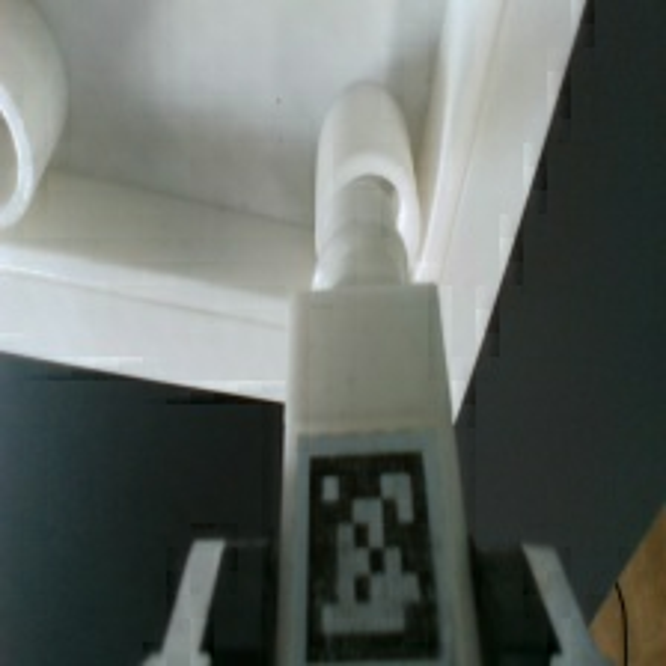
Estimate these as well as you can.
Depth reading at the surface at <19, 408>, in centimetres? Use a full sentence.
Relative to the camera, the surface at <19, 408> sits at a depth of 20.8 cm.
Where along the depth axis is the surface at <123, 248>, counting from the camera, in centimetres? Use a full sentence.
Looking through the camera, the surface at <123, 248> is about 15.3 cm away.
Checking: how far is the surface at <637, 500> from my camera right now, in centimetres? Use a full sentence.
The surface at <637, 500> appears at a camera distance of 25.4 cm.
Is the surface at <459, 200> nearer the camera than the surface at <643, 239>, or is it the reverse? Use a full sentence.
Of the surface at <459, 200> and the surface at <643, 239>, the shallower in depth is the surface at <459, 200>.
